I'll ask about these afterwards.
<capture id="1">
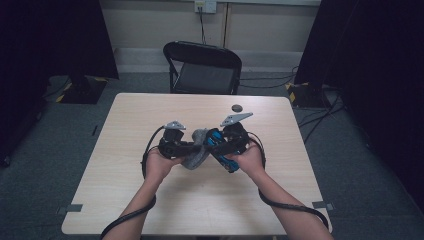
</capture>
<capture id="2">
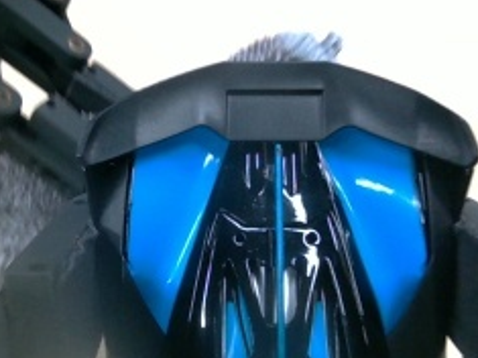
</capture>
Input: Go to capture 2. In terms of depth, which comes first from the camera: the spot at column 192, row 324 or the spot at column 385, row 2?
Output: the spot at column 192, row 324
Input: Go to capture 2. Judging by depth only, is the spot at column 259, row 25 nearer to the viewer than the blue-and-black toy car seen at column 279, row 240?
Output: no
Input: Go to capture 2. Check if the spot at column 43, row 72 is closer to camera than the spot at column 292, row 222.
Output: no
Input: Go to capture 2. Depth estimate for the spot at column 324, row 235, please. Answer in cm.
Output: 7.3 cm
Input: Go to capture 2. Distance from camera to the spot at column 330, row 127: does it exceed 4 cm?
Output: yes
